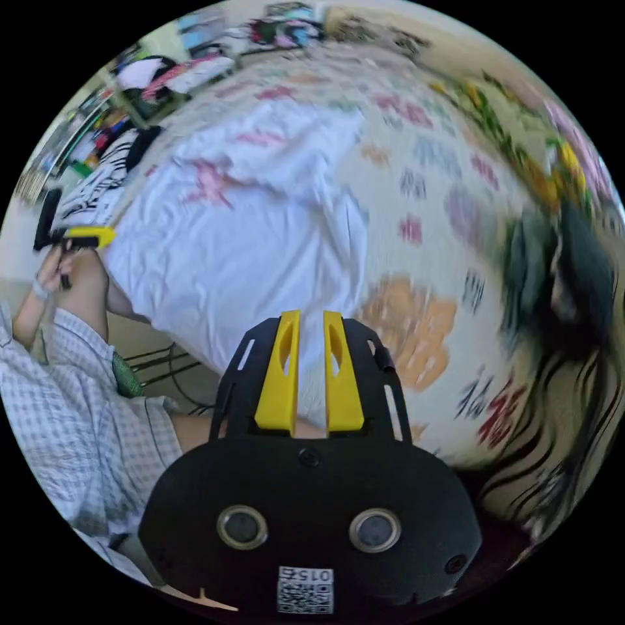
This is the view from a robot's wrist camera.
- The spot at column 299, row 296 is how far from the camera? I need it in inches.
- Its depth is about 11 inches.
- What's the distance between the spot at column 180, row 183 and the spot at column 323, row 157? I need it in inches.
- My estimate is 13 inches.
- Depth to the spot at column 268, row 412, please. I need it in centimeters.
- Estimated at 6 centimeters.
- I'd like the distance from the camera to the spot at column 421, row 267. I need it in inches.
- Somewhere near 11 inches.
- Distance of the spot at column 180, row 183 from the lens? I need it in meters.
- Close to 0.29 meters.
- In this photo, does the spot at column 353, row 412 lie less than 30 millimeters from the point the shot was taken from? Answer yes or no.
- no
